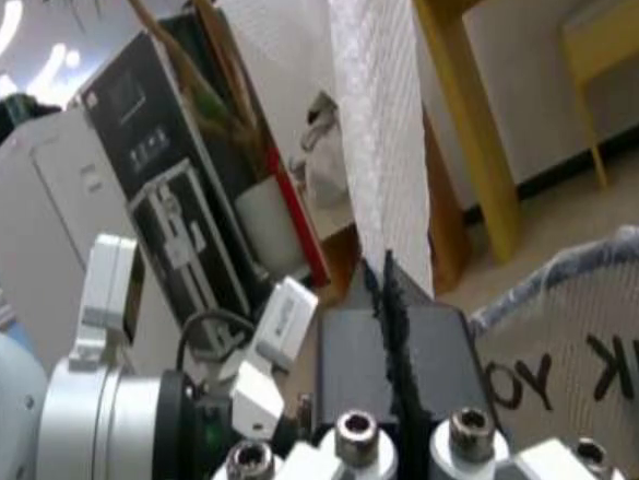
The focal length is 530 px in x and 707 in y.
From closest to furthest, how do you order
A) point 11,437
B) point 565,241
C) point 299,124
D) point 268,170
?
point 11,437 < point 565,241 < point 299,124 < point 268,170

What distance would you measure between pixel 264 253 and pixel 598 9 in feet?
6.09

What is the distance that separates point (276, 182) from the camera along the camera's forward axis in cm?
279.8

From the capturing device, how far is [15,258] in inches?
89.38

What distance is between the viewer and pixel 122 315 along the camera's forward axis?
278 millimetres

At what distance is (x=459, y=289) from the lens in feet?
5.48

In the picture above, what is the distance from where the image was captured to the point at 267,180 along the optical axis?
2.83 metres

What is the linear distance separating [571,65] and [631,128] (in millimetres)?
361

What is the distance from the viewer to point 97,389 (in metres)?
0.29

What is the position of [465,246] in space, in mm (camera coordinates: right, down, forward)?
(521, 19, 1872)

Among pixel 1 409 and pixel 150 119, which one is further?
pixel 150 119

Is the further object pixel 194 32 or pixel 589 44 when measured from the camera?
pixel 194 32

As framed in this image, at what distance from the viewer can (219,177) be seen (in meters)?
3.00

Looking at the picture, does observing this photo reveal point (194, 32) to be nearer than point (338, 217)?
No

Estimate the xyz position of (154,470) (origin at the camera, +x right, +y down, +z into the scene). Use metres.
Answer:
(-0.089, 0.094, 0.285)

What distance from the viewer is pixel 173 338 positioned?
2431 mm

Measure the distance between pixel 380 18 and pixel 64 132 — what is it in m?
2.35

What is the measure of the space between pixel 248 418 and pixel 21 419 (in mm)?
119

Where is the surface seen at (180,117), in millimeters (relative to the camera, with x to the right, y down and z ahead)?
(-765, -505, 3027)

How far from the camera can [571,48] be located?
5.292 feet

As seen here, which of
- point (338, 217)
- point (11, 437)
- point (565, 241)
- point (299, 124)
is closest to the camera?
point (11, 437)

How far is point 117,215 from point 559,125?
1814 mm

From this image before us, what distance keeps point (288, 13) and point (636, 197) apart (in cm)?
157.3
